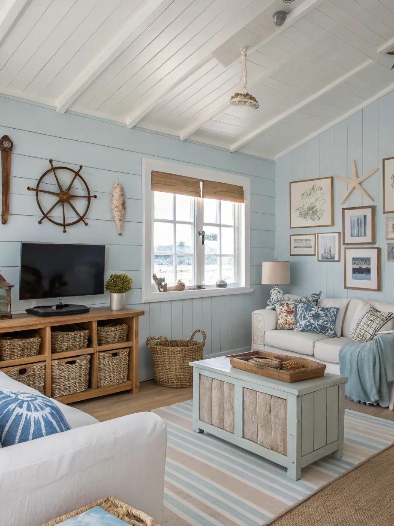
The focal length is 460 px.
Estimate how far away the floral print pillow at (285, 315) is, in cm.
502.0
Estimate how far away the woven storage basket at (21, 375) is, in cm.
347.1
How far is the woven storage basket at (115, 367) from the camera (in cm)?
400.4
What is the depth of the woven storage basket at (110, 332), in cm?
400.8
